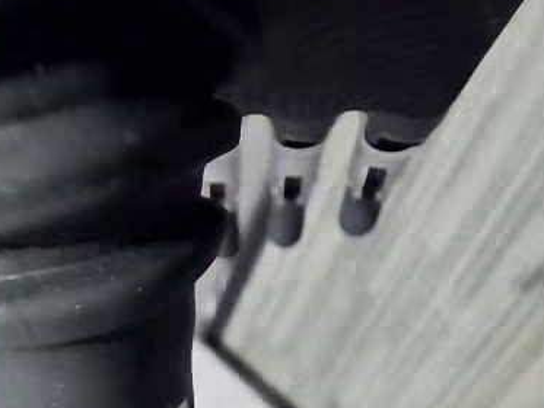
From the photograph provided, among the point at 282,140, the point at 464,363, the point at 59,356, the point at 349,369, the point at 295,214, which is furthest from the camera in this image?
the point at 349,369

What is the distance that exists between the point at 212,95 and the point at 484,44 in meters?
0.051

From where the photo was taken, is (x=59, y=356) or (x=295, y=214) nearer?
(x=59, y=356)

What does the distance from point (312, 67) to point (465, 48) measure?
27 mm

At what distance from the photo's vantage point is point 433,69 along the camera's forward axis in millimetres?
87

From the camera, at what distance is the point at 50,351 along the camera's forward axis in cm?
5.7

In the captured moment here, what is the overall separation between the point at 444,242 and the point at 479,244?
0.142ft

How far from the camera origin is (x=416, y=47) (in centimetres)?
8.0

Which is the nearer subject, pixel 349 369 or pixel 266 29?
pixel 266 29

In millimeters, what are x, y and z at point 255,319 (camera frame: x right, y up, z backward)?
(-31, -224, -831)

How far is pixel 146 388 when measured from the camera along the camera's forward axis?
0.221ft

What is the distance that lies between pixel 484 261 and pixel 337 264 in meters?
0.216

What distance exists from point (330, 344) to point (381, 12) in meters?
0.708

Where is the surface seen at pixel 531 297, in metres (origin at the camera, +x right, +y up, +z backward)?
(0.315, -0.116, -0.543)

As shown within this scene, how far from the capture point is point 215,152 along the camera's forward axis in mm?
67

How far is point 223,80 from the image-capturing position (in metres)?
0.065

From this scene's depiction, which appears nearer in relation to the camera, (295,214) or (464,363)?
(295,214)

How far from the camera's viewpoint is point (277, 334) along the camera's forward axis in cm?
79.6

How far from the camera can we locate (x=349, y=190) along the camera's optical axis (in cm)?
16.6

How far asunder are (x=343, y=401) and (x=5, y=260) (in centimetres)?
74.7

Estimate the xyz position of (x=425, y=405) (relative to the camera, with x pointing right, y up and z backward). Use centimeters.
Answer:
(22.4, -29.4, -62.0)

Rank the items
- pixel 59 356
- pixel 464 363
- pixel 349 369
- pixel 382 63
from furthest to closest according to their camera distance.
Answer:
pixel 349 369 → pixel 464 363 → pixel 382 63 → pixel 59 356

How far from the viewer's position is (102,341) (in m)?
0.060
